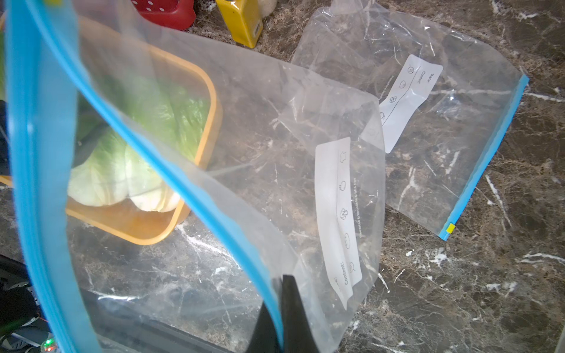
Camera-to-zipper bag near (244,137) range, in millimetres? Reply in plain English. The camera depth at the zipper bag near (244,137) is 337 mm.
Please report the distance between the lens and the point at (364,265). Report lengths in millimetres. Reply in plain English. From the viewpoint of this photo, the point at (364,265) is 327 mm away.
Which of the point at (135,235) and the point at (379,285) is at the greater distance from the camera? Reply in plain English. From the camera's viewpoint, the farther of the point at (135,235) and the point at (379,285) is the point at (379,285).
Tell me the distance between the zipper bag near (244,137) and the point at (481,148). Report lengths in millimetres. Reply in plain English. The direct distance between the zipper bag near (244,137) and the point at (481,148) works out to 379 mm.
